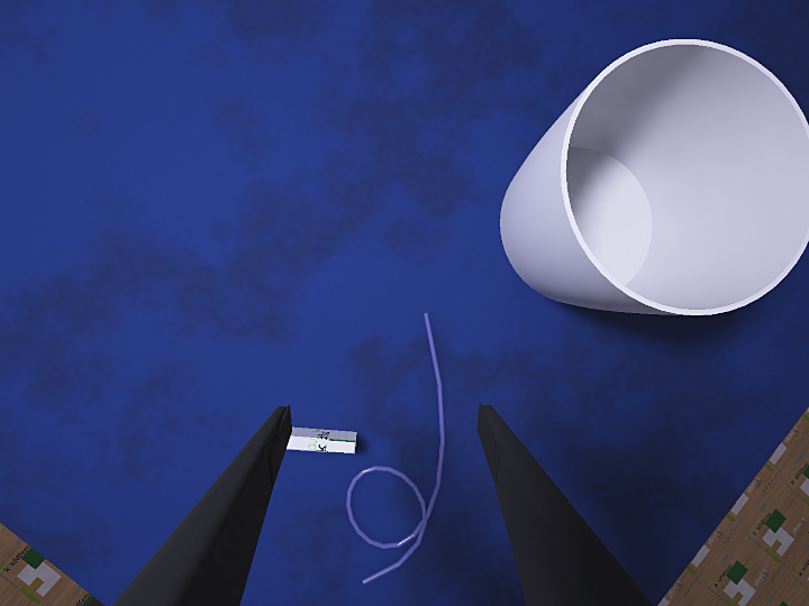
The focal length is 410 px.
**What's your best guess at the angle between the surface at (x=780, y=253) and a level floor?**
about 89 degrees

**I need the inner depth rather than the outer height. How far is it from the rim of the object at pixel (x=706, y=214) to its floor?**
about 10.0 centimeters

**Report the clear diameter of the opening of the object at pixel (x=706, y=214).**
about 12.0 centimeters

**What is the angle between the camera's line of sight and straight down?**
about 5 degrees

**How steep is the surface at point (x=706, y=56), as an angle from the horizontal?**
about 90 degrees

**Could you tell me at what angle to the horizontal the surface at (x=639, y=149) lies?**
about 84 degrees

